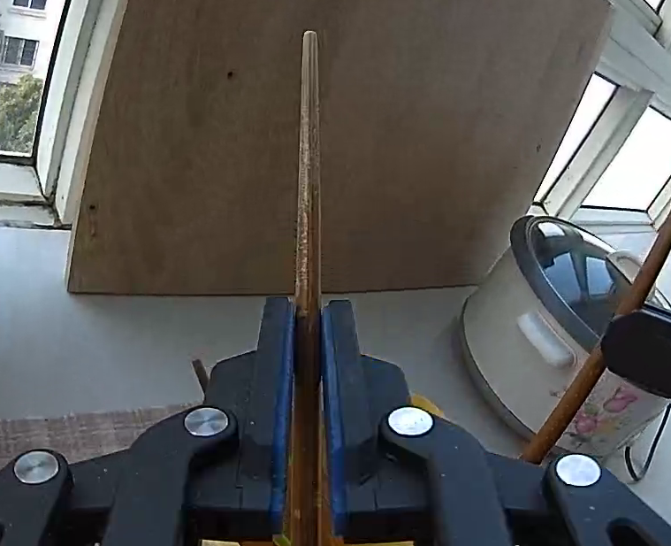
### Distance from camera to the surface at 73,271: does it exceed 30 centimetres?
Yes

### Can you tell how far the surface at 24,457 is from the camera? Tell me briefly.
Close to 7.1 centimetres.

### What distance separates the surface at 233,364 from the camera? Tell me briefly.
10.0 centimetres or so.

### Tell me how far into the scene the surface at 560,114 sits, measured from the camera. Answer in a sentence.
The depth is 61.1 centimetres.

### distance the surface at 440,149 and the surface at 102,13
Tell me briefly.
Close to 34.6 centimetres.

